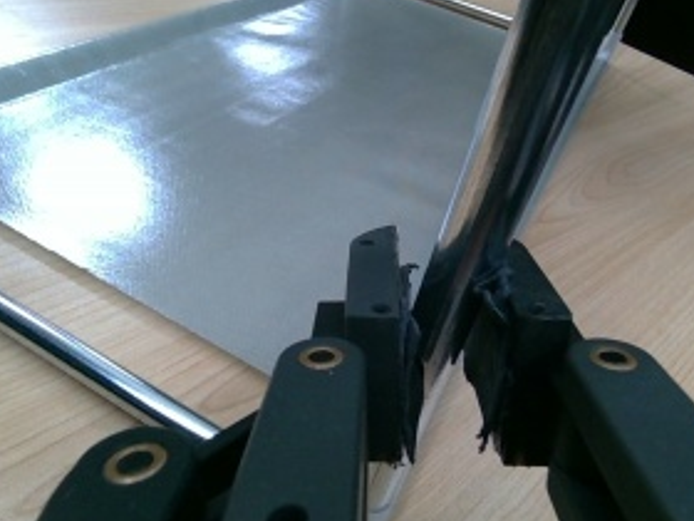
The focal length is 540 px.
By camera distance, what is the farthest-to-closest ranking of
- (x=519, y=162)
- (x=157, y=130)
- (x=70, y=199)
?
(x=157, y=130)
(x=70, y=199)
(x=519, y=162)

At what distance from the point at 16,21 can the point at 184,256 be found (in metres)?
0.240

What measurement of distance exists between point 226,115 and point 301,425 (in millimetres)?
265

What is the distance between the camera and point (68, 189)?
0.234 meters

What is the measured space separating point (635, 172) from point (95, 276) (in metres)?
0.306

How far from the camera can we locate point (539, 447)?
8.1cm

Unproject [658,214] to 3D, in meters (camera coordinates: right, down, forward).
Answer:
(0.175, -0.026, 0.292)

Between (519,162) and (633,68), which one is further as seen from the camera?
(633,68)

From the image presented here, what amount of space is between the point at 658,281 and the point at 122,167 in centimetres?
25.4

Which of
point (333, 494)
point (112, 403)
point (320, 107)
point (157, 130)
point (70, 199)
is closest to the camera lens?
point (333, 494)

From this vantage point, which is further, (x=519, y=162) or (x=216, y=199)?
(x=216, y=199)

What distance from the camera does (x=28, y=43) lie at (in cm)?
32.5

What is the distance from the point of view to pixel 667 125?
391 millimetres

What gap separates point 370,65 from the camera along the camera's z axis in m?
0.381

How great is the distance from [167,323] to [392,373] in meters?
0.131

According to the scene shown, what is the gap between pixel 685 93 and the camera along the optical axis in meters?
0.453

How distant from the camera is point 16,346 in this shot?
174mm

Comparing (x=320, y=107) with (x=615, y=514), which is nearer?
(x=615, y=514)

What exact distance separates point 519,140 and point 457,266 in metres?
0.022

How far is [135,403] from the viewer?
0.534 ft

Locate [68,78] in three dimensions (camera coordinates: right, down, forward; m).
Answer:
(-0.151, -0.099, 0.302)

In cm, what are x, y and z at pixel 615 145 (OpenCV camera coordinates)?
(18.0, -7.7, 35.0)

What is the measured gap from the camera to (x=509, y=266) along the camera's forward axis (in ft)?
0.290
